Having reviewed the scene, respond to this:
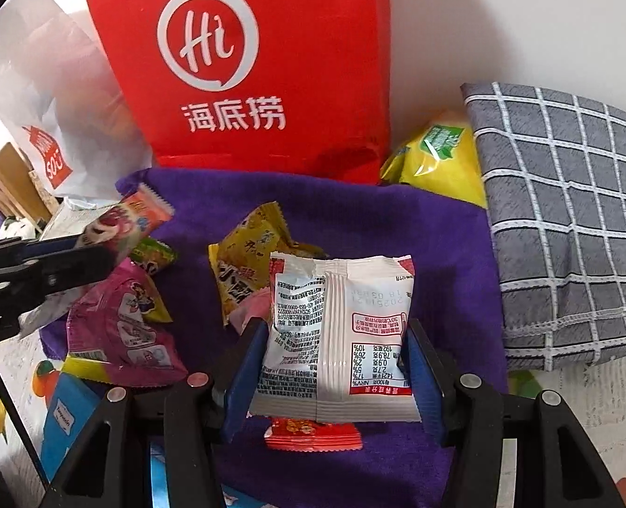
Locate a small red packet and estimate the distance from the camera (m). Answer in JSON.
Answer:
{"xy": [312, 433], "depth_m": 0.131}

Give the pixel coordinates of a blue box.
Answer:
(63, 423)

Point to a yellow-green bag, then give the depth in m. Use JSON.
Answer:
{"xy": [436, 162], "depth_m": 0.198}

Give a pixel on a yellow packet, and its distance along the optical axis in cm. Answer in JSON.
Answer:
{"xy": [245, 270], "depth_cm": 17.9}

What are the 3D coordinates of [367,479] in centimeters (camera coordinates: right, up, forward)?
(2.7, -12.3, 12.0)

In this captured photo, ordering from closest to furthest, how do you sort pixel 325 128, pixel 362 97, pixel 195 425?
1. pixel 195 425
2. pixel 362 97
3. pixel 325 128

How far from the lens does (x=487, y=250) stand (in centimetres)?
16.0

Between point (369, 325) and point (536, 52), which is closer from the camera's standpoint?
point (369, 325)

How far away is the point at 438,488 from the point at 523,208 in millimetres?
179

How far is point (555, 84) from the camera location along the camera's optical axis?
16.9 centimetres

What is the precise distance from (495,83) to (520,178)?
0.10 metres

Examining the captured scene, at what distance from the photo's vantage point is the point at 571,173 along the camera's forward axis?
0.511ft

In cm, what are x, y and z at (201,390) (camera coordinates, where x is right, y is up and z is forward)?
(-3.3, -3.9, 7.2)

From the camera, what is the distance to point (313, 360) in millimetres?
100

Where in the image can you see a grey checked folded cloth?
(585, 223)

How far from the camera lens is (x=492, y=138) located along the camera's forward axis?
175 millimetres

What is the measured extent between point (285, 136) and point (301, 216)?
65 mm

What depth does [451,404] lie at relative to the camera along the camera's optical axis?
0.06m

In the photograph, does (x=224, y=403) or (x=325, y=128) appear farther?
(x=325, y=128)

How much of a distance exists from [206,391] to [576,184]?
0.27 metres

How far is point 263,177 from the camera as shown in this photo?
0.23m

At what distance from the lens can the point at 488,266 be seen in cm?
15.5

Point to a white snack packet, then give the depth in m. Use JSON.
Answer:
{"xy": [338, 334], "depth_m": 0.104}
